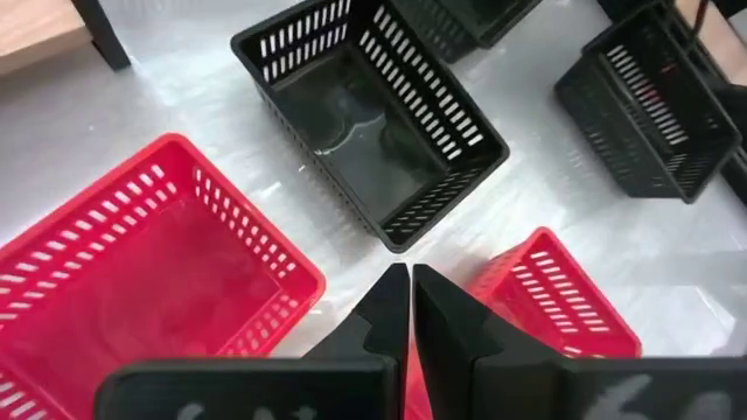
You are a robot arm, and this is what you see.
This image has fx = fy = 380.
> State whether the black basket at column 634, row 93 appears left or right of the gripper.
right
> do i go right to grab the red basket at column 154, row 273? (Y/N)
N
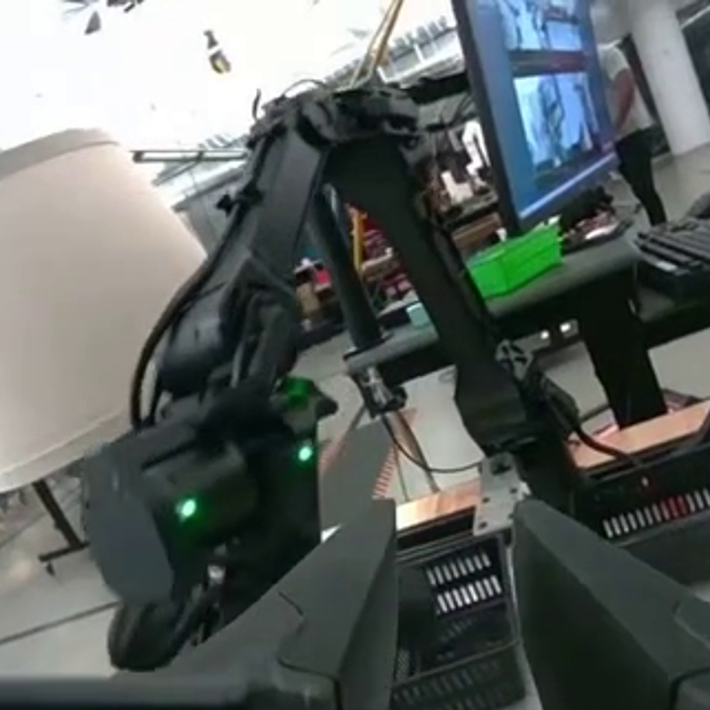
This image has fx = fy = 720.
> State whether the black basket at column 470, row 677 appears left or right of the gripper.
right
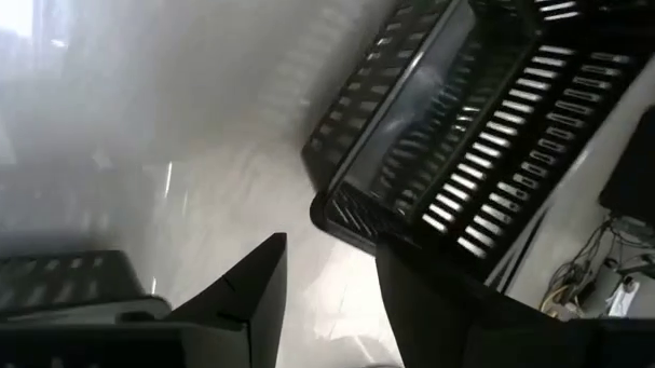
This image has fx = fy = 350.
> State whether the black basket at column 15, row 286 appears left or right of the gripper.
left
